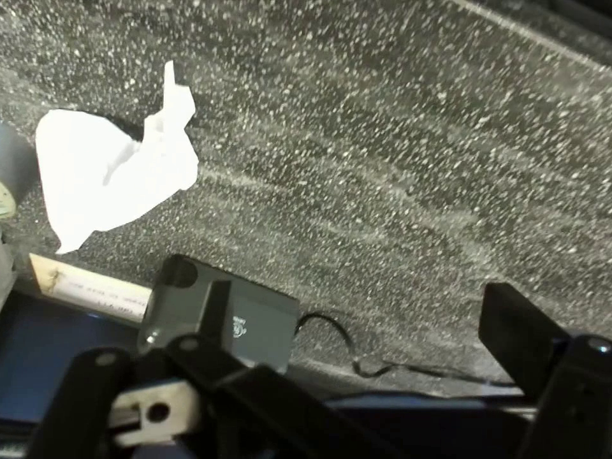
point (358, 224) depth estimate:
16.1 in.
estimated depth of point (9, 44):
12.1 in.
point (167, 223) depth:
17.9 in.
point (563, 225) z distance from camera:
14.7 in.
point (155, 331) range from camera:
18.1 in.
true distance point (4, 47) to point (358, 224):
11.8 in.
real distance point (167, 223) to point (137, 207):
4.0 in.
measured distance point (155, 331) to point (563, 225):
14.7 in.
